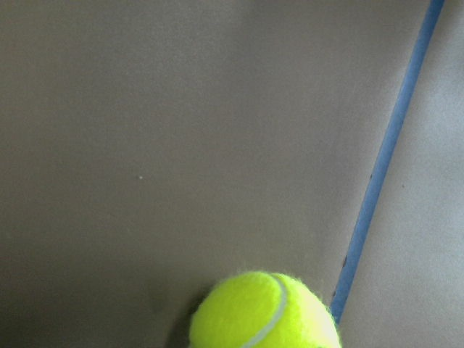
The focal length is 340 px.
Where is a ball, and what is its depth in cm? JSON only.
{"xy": [259, 309], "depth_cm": 13.4}
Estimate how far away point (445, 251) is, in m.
0.23
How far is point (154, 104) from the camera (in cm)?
17.0
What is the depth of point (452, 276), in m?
0.23
